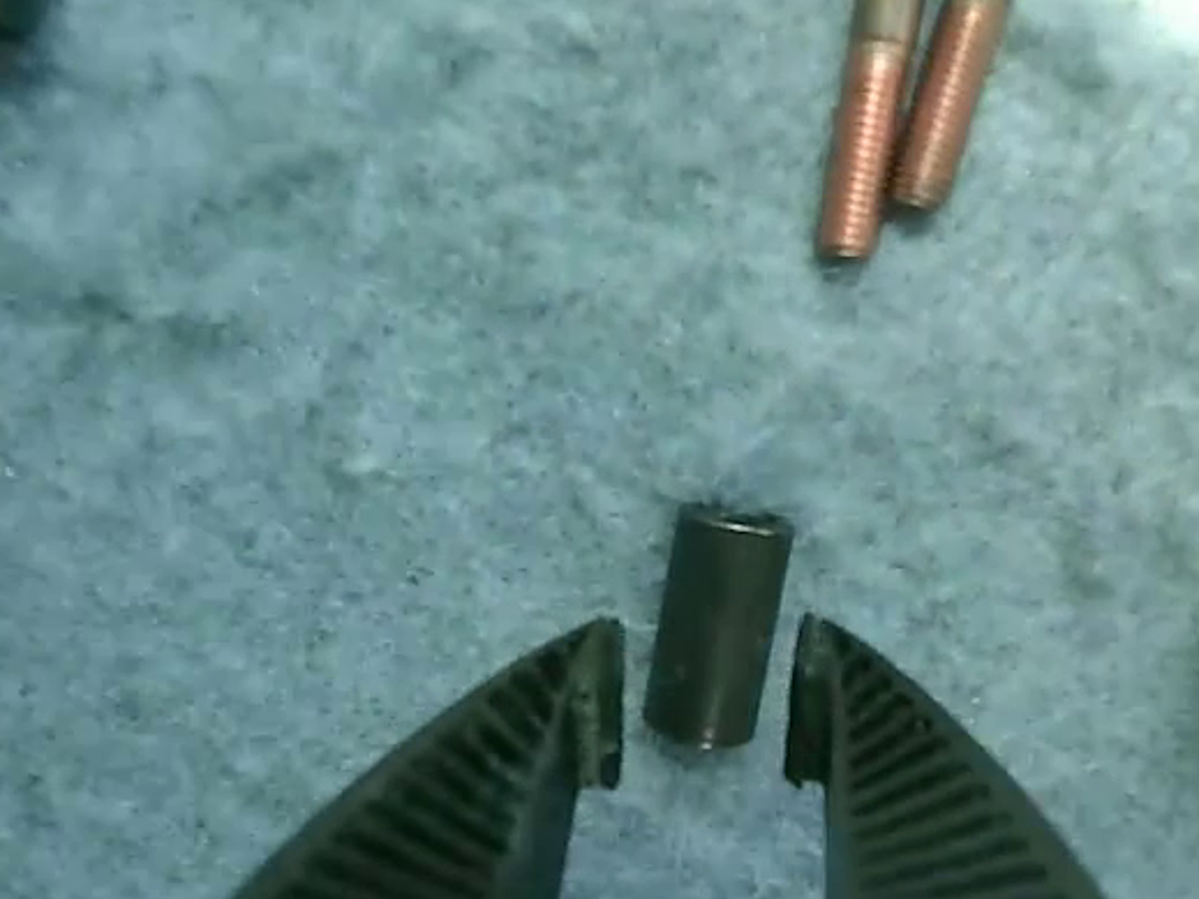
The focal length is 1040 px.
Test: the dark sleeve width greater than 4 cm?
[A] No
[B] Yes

[A] No

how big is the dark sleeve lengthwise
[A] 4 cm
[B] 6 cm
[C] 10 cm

[A] 4 cm

